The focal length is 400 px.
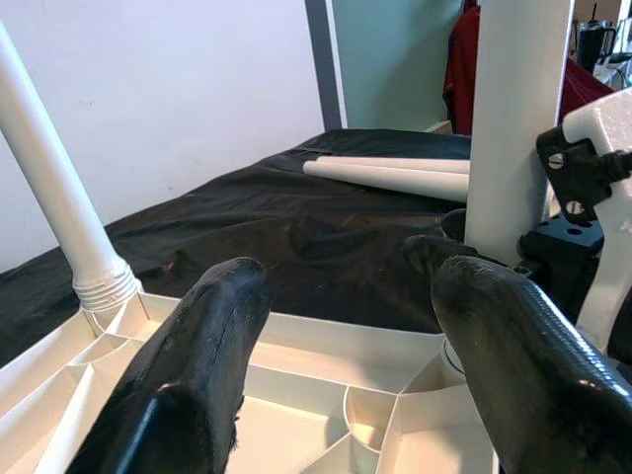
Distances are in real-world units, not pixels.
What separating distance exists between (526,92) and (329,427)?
0.197m

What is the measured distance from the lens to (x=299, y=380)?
23.9cm

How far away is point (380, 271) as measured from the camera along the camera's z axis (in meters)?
0.378

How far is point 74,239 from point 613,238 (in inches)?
13.30

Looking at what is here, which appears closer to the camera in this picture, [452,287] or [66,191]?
[452,287]

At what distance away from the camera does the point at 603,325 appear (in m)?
0.158

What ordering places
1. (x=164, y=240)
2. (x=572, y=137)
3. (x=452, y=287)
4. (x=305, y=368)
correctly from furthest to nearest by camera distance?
(x=164, y=240), (x=305, y=368), (x=572, y=137), (x=452, y=287)

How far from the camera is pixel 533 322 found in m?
0.065

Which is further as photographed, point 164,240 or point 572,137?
point 164,240

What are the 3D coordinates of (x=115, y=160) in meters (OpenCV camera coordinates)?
(-0.317, -0.118, 0.623)

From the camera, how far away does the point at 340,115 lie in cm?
104.5

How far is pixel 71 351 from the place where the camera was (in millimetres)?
322

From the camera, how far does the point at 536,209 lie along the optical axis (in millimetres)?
196

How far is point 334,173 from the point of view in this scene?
25.31 inches

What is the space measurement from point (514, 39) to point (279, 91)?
0.733 meters

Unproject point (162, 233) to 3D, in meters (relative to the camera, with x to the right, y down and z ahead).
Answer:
(-0.192, -0.004, 0.493)

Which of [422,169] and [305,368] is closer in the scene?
[305,368]

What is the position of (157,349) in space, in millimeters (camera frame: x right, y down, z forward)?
(-26, 18, 64)

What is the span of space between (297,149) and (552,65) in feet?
2.148

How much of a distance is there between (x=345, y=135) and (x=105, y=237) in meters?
0.609

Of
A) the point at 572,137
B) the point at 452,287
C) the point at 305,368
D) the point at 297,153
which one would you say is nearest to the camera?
the point at 452,287

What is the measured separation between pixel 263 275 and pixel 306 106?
2.827 feet

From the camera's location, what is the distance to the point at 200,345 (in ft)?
0.209
